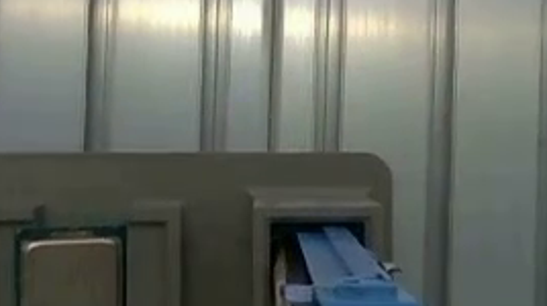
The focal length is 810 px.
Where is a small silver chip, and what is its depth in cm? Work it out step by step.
Location: (70, 274)
Endpoints: (19, 285), (119, 285)
Span in pixels = 119 − 19 = 100 px
Physical span ≈ 3.1 cm
Depth = focal length × physical span ÷ span in pixels = 810 × 3.1 ÷ 100 = 25.1 cm
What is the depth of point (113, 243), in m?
0.266
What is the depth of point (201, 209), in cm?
27.3
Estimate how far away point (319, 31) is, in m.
0.288
